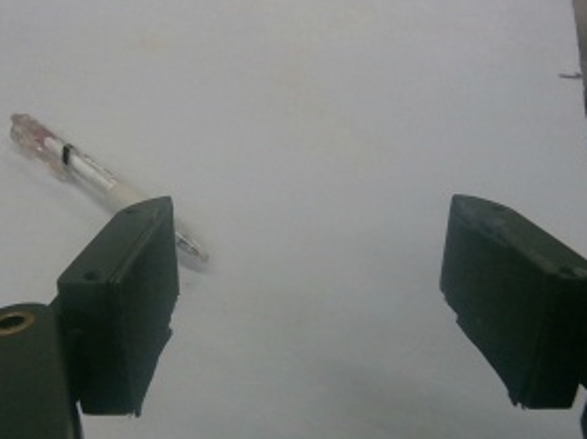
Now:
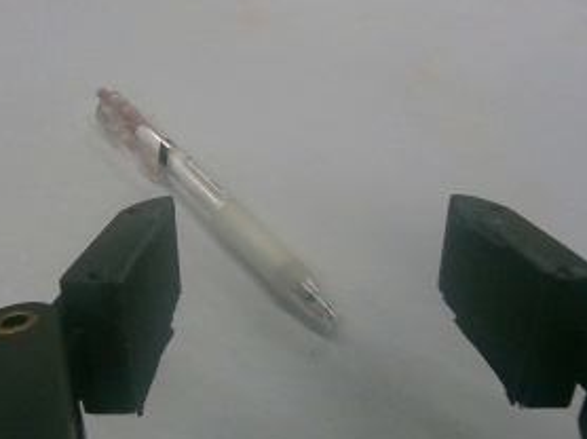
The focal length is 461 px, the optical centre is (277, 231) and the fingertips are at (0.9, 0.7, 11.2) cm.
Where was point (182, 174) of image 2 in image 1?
[82, 168]
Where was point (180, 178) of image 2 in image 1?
[81, 172]
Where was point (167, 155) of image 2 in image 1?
[68, 155]
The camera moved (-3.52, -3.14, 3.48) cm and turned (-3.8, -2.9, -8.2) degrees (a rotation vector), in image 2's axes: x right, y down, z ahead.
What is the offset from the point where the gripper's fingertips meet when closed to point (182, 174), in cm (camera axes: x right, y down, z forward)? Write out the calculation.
Same point in image 1: (82, 168)
Lens distortion: small
Without the rotation = (82, 168) rotated by (3.8, 2.9, 8.2) degrees = (120, 113)
Disparity in x = 120 − 182 = -62 px
Pixels from centre = 120 − 277 = -157 px
Depth = (focal length × move right − pixels from centre × move ahead) / disparity = (461 × (-3.52) − (-157) × 3.48) / (-62) = (-1622.72 − (-546.36)) / (-62) = -1076.36 / (-62) = 17.4 cm
Right of the camera = (x − centre x) × depth / focal length = (182 − 277) × 17.4 / 461 = -3.6 cm
Down from the camera = (y − centre y) × depth / focal length = (174 − 231) × 17.4 / 461 = -2.2 cm
From the fingertips = (right, down, depth) − fingertips = (-3.6, -2.2, 17.4) − (0.9, 0.7, 11.2) = (-4.5, -2.9, 6.2) cm
Would the fingertips close on that exact spot? no
